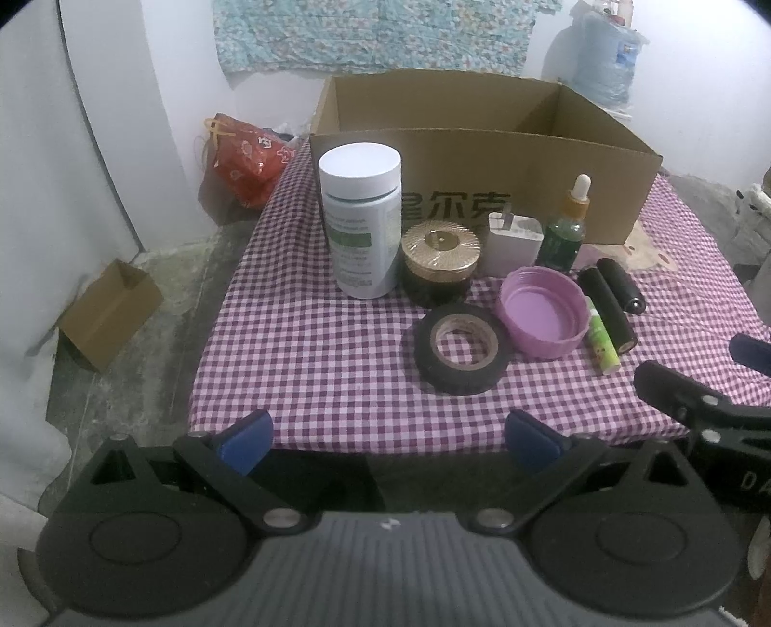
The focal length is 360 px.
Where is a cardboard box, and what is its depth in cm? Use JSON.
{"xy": [480, 142], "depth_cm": 24.4}
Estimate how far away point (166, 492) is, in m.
0.060
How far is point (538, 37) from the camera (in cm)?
109.5
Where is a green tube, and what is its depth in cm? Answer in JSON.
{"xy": [598, 338], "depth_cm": 24.8}
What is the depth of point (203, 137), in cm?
100.4
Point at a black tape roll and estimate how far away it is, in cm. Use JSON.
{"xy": [461, 379], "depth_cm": 23.0}
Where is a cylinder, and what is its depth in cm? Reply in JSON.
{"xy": [360, 177], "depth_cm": 20.6}
